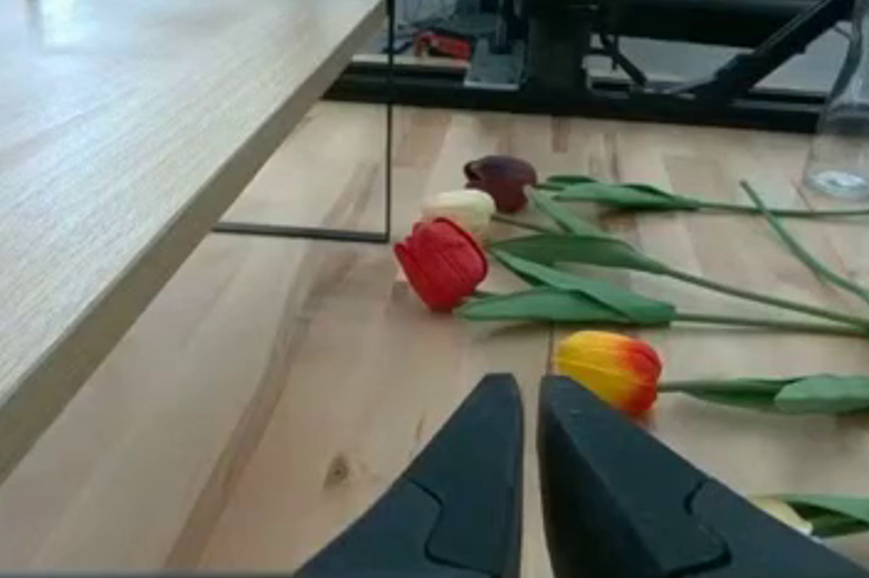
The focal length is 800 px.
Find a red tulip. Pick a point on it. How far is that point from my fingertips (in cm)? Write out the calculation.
Where the fingertips would meet: pixel (532, 409), depth ≈ 11.0 cm
Red tulip: pixel (443, 263), depth ≈ 40.6 cm
Ahead = object depth − fingertip depth = 40.6 − 11.0 = 29.6 cm
Right of the fingertips ≈ -1.8 cm
Down from the fingertips ≈ -2.2 cm
Distance = √(ahead² + right² + down²) = √(29.6² + (-1.8)² + (-2.2)²) = 29.7 cm
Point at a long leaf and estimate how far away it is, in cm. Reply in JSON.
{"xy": [652, 312], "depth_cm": 41.0}
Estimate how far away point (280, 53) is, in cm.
30.0
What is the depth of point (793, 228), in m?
0.523
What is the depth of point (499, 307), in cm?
40.5
